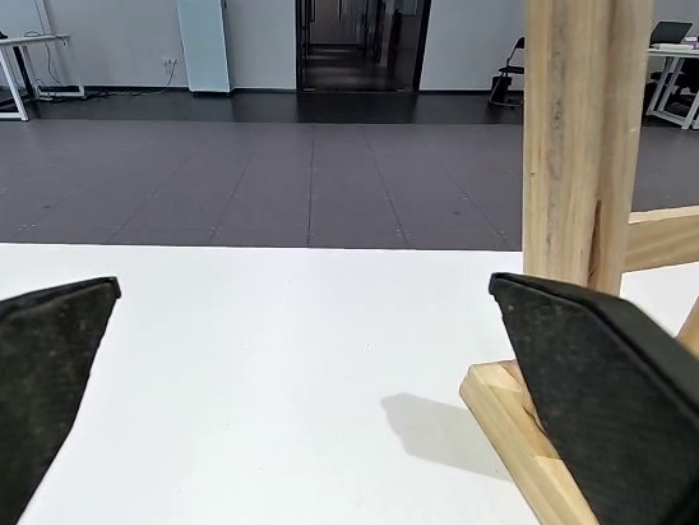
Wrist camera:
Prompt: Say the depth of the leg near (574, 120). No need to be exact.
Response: Estimated at 5 in.

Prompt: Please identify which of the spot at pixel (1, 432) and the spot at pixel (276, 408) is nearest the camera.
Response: The spot at pixel (1, 432) is in front.

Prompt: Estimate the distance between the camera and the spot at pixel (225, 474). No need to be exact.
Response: It's roughly 8 in from the lens.

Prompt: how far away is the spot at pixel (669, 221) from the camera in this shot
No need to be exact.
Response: Close to 6 in.

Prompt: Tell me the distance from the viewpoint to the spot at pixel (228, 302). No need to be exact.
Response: Somewhere near 14 in.

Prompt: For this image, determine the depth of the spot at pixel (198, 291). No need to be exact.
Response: 14 in from the camera.

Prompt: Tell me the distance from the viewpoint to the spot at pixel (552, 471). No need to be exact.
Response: Its depth is about 7 in.

